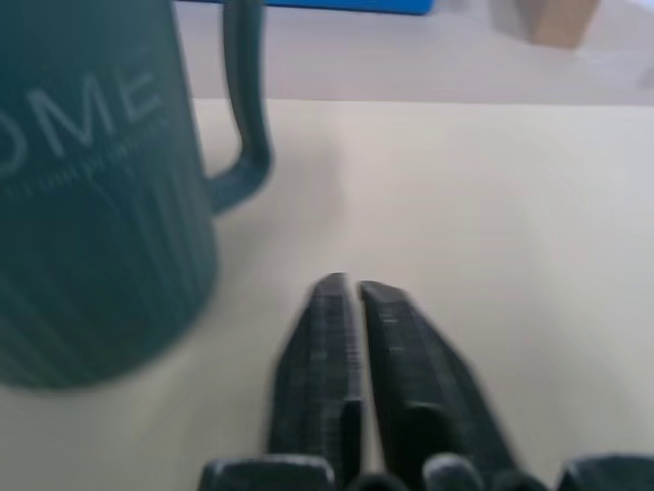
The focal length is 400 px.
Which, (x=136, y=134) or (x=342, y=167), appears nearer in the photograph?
(x=136, y=134)

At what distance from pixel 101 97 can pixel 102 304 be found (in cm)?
4.5

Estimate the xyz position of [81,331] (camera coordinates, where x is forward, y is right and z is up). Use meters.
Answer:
(0.090, -0.054, -0.020)

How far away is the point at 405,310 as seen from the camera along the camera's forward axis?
0.078 meters

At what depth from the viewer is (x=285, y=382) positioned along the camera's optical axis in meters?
0.063

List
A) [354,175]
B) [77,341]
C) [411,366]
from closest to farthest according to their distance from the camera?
1. [411,366]
2. [77,341]
3. [354,175]

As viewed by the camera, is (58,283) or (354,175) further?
(354,175)

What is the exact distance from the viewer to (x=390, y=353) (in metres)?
0.068

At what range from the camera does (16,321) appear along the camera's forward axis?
8.2 centimetres

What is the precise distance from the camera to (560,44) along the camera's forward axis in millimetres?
284

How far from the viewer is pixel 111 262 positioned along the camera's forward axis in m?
0.083

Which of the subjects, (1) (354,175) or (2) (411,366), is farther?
(1) (354,175)

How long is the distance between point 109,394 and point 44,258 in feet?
0.162

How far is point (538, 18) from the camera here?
0.282m

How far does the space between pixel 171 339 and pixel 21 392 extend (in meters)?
0.040

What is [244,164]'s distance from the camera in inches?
4.98

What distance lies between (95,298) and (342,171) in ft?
0.350

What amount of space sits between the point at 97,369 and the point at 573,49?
34.5 centimetres

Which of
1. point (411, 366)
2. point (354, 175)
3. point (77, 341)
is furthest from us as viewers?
point (354, 175)

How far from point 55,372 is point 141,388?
0.067 feet

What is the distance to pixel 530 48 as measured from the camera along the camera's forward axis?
0.281 meters

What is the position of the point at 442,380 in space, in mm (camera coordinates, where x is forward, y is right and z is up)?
(64, 19, -22)

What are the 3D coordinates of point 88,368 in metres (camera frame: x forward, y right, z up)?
(0.101, -0.059, -0.031)
